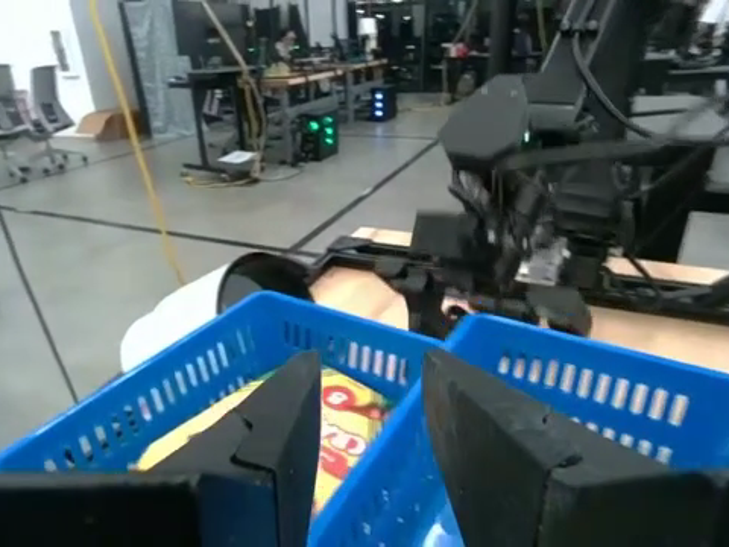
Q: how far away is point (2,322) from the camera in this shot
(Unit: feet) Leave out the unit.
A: 7.5
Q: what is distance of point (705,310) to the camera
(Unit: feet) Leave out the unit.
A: 2.0
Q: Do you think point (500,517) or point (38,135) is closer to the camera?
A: point (500,517)
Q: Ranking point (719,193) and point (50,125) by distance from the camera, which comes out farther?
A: point (50,125)
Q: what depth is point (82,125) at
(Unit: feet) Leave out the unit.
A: 18.5
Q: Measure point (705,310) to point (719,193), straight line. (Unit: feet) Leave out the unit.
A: 1.4
